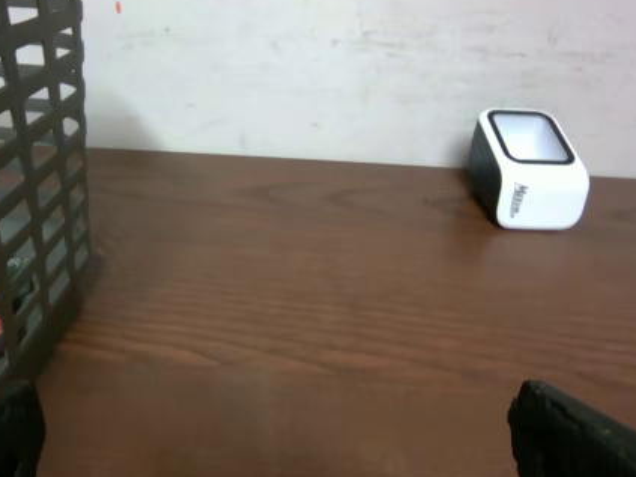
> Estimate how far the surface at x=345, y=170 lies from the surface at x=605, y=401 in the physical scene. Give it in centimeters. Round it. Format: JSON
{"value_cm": 36}
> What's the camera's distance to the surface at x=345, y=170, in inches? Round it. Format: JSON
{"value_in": 23}
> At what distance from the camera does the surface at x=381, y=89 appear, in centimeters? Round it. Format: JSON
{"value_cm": 58}
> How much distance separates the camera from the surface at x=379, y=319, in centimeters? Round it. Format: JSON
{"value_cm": 37}
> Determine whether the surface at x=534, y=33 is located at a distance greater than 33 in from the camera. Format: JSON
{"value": false}
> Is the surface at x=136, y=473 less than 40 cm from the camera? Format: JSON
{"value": true}
